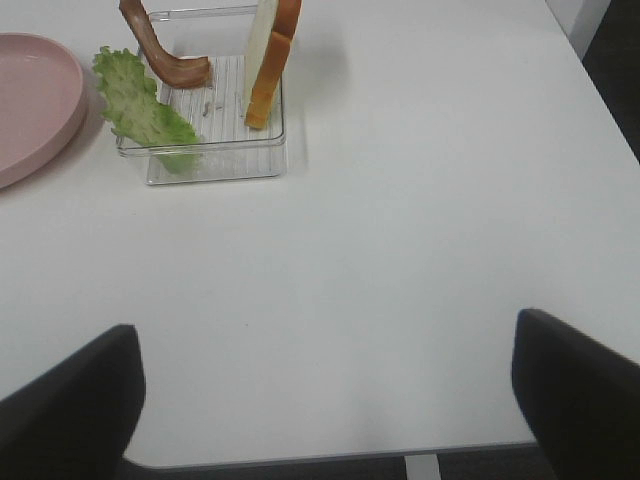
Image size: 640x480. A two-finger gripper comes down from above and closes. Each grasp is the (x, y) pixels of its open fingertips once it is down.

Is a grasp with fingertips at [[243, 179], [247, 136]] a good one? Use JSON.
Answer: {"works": false, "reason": "off_balance"}

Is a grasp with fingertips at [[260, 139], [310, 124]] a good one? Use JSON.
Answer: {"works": false, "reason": "blocked"}

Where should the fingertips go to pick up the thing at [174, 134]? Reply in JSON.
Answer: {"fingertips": [[108, 149], [220, 137]]}

